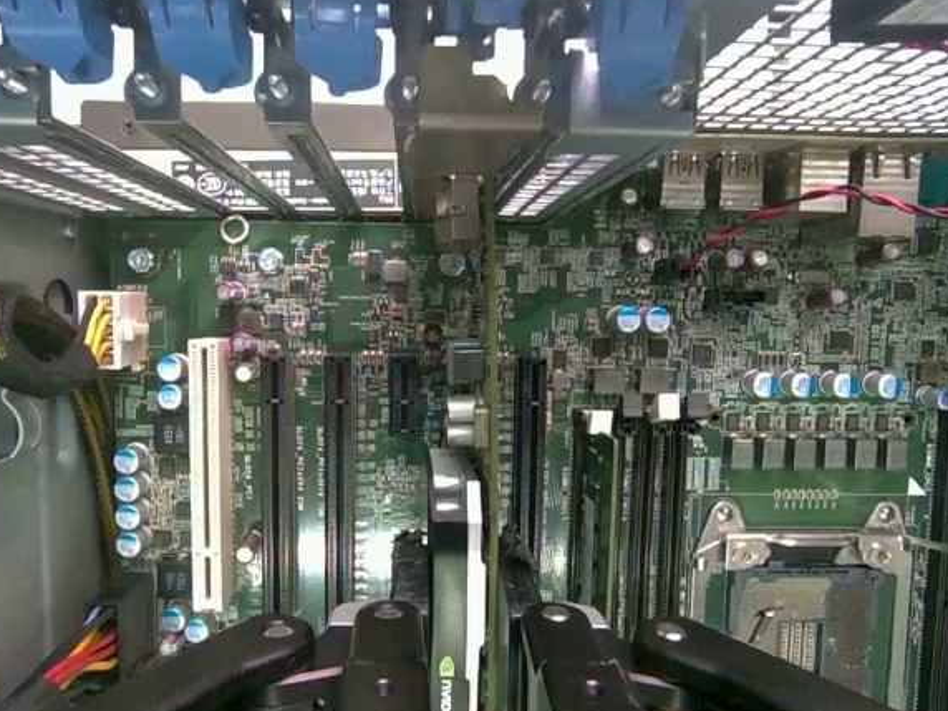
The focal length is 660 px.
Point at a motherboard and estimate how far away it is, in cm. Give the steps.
Pixel: (716, 430)
Endpoints: (116, 411), (934, 465)
Span in pixels = sqrt((934 - 116)^2 + (465 - 411)^2) = 820 px
Real span: about 27.3 cm
Depth = focal length * real span / span in pixels = 660 * 27.3 / 820 = 22.0 cm
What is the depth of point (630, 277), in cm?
21.1
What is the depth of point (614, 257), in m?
0.211
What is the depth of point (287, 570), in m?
0.216
